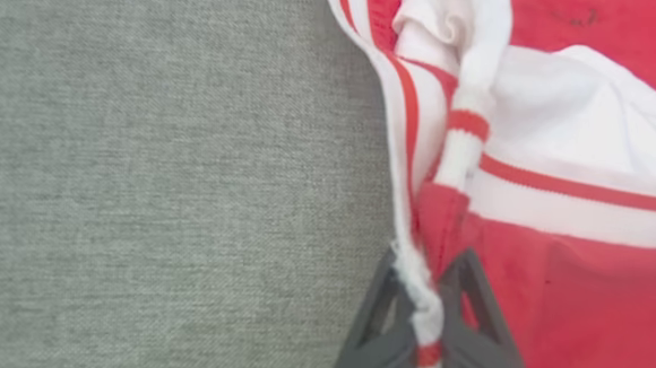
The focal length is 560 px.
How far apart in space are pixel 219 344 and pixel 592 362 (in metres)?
0.101

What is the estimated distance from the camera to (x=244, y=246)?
0.536 ft

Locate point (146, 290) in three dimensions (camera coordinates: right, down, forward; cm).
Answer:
(-4.6, 2.8, 15.8)

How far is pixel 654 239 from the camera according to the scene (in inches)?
4.68

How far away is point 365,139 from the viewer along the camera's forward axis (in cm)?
18.0

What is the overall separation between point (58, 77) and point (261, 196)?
6.9 cm

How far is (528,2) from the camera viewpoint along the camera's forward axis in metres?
0.199

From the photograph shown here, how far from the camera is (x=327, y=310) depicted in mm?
157

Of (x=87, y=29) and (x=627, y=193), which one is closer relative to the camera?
(x=627, y=193)

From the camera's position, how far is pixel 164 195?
16.9 centimetres

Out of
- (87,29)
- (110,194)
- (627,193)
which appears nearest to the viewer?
(627,193)

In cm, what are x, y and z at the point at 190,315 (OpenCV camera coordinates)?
(-3.5, 3.5, 15.5)

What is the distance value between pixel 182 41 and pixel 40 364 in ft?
0.331

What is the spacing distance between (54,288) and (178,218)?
3.4 centimetres

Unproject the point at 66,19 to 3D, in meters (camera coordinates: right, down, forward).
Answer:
(-0.077, -0.050, 0.192)

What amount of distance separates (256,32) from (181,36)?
0.89 inches

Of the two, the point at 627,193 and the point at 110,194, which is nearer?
the point at 627,193

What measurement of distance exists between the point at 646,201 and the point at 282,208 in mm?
100

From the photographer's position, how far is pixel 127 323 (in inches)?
6.07

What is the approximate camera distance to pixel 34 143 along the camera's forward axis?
0.174 meters

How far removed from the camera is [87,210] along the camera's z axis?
166mm

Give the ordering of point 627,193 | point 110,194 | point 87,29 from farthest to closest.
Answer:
1. point 87,29
2. point 110,194
3. point 627,193
